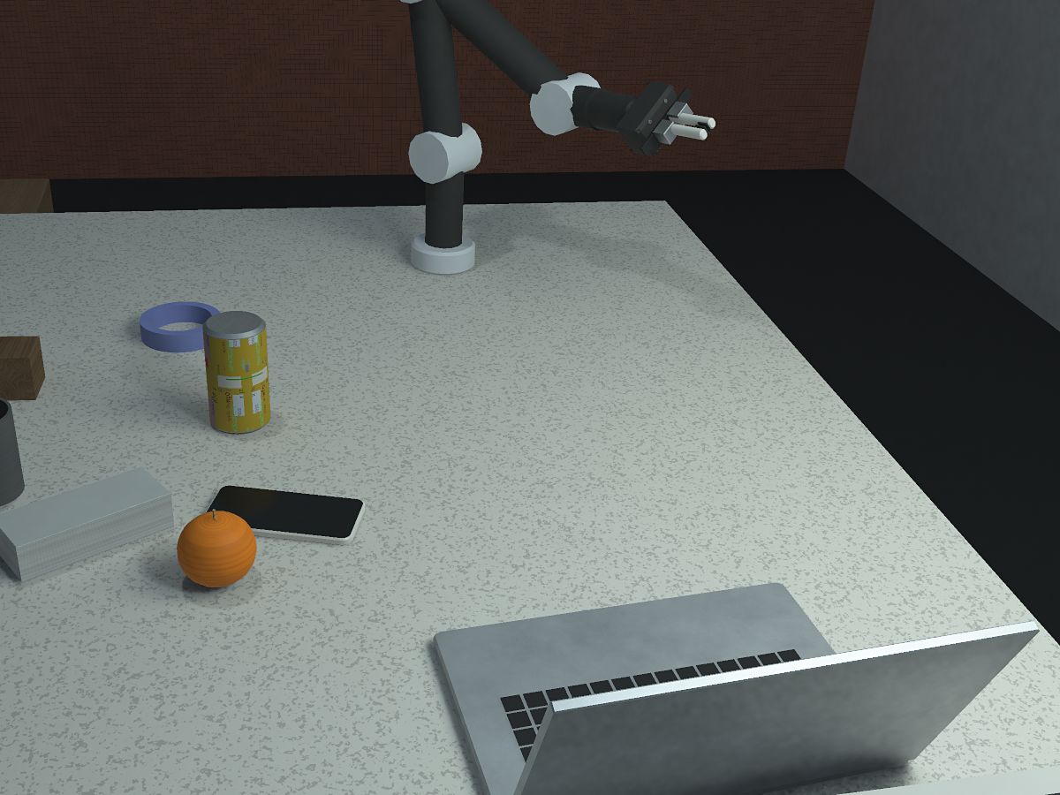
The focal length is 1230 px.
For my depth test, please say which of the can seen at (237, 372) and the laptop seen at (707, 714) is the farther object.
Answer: It's the can.
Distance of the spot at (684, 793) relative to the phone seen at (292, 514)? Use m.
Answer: Straight line: 0.5 m.
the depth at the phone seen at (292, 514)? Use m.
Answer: That's 1.2 m.
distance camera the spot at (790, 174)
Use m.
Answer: That's 5.2 m.
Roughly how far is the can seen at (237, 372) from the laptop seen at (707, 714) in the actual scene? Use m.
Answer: Around 0.7 m.
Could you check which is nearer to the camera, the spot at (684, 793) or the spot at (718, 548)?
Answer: The spot at (684, 793) is closer to the camera.
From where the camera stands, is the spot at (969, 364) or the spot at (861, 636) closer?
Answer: That's the spot at (861, 636).
